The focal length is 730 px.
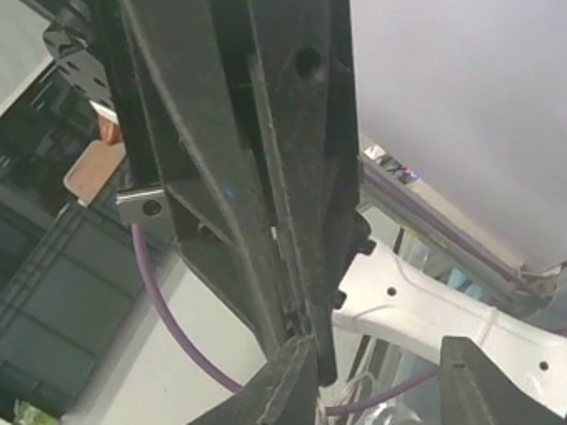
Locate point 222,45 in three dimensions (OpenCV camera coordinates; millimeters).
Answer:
(-15, -43, 194)

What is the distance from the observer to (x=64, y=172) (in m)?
3.115

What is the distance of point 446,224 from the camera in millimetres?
858

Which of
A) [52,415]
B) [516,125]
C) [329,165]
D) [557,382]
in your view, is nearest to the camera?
[329,165]

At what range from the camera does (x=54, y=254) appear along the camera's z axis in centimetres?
244.2

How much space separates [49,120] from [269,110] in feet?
10.297

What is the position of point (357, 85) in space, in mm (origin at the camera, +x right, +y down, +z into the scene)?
(82, -136, 785)

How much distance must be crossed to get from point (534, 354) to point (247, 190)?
0.376 m

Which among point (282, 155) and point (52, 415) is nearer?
point (282, 155)

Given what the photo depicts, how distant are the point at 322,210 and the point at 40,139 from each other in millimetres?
3105

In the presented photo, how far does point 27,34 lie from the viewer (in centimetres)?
324.7

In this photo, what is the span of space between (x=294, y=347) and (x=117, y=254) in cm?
244.7

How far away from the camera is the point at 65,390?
7.574 feet

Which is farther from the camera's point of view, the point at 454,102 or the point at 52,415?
the point at 52,415

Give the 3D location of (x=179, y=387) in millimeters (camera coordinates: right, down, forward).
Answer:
(-338, 585, 2452)

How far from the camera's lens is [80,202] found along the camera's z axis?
8.426ft

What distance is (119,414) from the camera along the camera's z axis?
7.658 ft

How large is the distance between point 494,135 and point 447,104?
62 mm

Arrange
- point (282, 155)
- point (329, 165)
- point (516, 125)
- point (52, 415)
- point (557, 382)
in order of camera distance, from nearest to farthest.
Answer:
point (282, 155), point (329, 165), point (557, 382), point (516, 125), point (52, 415)

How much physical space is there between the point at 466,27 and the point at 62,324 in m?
1.969

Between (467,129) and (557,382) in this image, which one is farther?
(467,129)

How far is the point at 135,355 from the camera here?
2426mm

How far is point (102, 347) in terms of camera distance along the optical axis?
239.0cm
